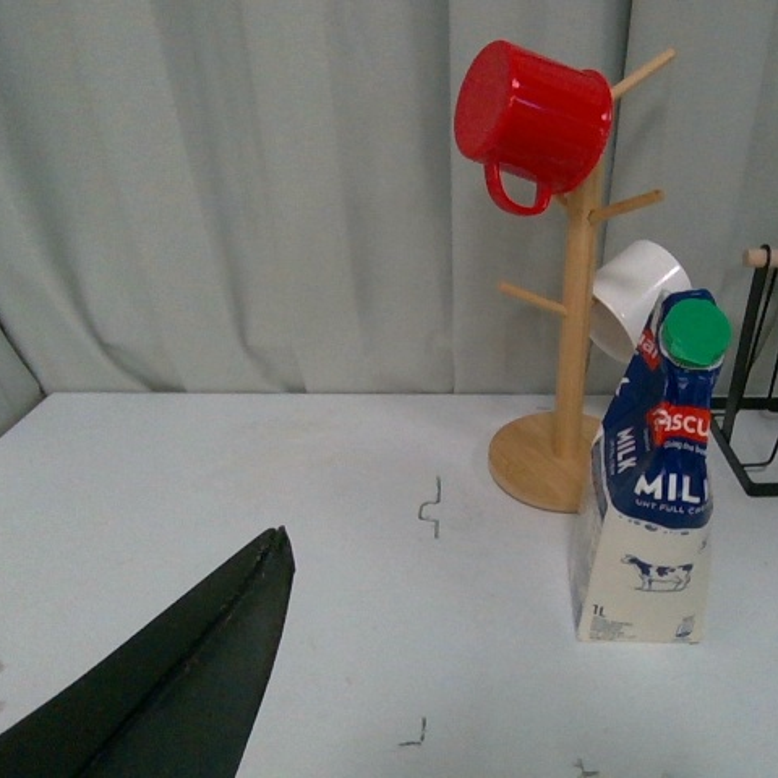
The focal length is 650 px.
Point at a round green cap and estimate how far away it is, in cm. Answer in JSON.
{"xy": [697, 328], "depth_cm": 29.4}
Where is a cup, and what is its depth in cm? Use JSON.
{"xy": [530, 114], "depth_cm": 35.2}
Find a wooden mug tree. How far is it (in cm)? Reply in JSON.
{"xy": [538, 453], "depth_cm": 53.7}
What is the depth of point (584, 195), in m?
0.42
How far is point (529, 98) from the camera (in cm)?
34.8
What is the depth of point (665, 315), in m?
0.31
